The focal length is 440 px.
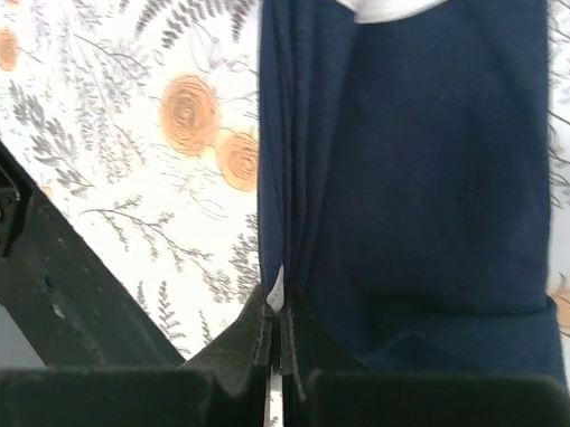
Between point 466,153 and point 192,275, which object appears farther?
point 192,275

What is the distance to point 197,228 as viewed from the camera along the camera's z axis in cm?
22.9

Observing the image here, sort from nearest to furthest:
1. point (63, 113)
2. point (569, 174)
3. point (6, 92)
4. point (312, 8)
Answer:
point (569, 174), point (312, 8), point (63, 113), point (6, 92)

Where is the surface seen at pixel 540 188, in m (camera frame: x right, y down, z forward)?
(0.084, -0.008, 0.145)

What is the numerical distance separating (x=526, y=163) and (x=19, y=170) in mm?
324

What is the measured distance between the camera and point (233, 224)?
0.216 meters

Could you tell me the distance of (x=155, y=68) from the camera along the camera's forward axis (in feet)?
0.761

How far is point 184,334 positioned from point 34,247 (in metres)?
0.155

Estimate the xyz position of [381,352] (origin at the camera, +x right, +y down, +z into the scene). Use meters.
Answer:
(0.039, 0.056, 0.173)

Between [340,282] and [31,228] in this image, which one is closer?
[340,282]

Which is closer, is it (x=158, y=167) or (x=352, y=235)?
(x=352, y=235)

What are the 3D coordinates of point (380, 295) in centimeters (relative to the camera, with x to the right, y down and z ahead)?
(3.8, 3.3, 17.6)

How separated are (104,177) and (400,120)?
180 millimetres

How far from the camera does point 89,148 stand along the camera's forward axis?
0.882 ft

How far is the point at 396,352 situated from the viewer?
0.170m

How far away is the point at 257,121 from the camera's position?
20.2 cm

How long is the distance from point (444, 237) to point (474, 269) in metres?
0.016

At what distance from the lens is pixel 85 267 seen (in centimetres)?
28.6

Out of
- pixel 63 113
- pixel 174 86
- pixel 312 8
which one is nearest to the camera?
pixel 312 8

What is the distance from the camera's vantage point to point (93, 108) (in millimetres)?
262

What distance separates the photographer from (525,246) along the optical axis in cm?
14.7

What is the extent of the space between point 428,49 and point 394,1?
0.073 ft

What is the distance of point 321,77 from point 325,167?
33 millimetres
